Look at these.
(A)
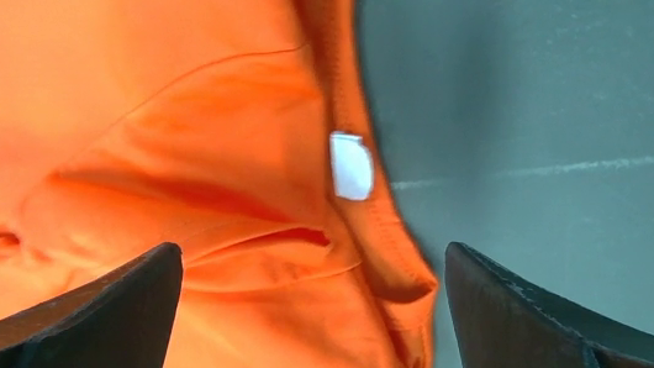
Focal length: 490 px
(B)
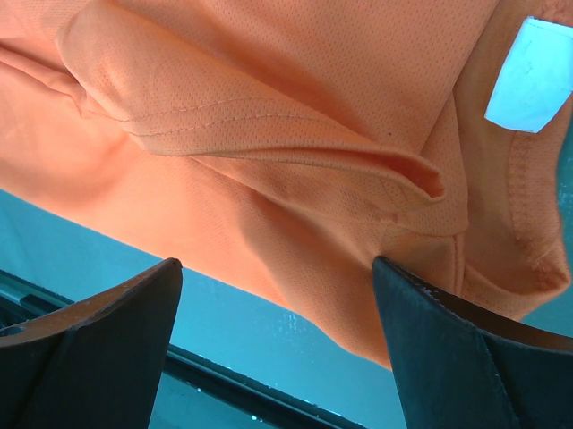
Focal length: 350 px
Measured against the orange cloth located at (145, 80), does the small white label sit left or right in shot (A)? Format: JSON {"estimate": "right"}
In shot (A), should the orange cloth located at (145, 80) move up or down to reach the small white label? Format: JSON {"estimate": "down"}
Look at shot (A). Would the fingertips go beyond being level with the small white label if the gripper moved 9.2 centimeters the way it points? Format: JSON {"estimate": true}
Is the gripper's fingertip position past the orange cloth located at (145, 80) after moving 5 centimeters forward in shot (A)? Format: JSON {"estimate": false}
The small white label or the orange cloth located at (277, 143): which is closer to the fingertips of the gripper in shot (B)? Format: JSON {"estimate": "orange cloth"}
